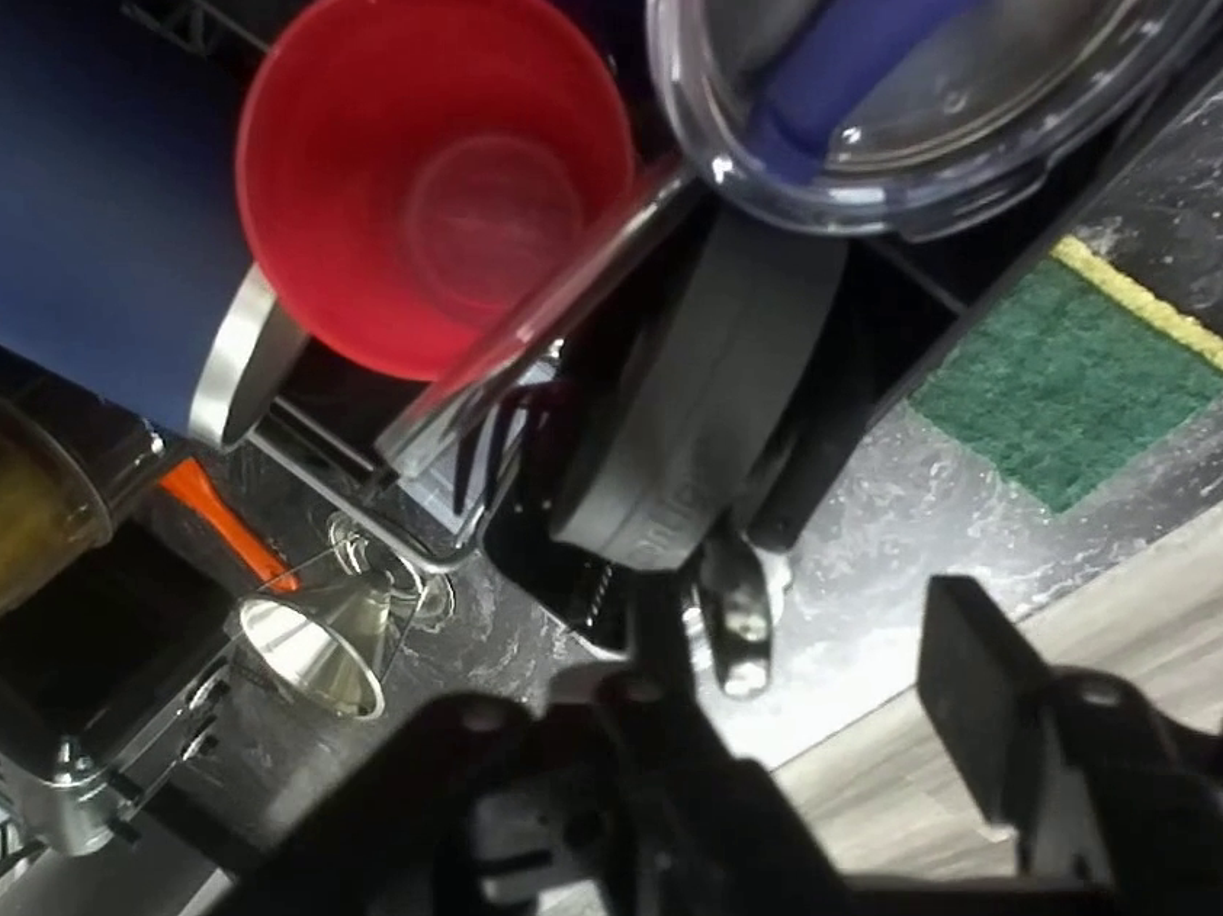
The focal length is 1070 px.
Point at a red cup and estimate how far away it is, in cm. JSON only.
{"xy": [435, 135], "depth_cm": 27.1}
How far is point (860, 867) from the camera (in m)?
2.533
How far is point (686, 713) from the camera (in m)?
0.122
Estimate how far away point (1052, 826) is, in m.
0.117
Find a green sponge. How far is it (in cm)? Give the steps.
Pixel: (1061, 389)
Edge pixels: (995, 465), (1156, 300)
Apparent size = sqrt((1156 - 995)^2 + (465 - 300)^2) = 231 px
Real size ≈ 7.8 cm
Distance from the camera = focal length * real size / apparent size = 1070 * 7.8 / 231 = 36.1 cm
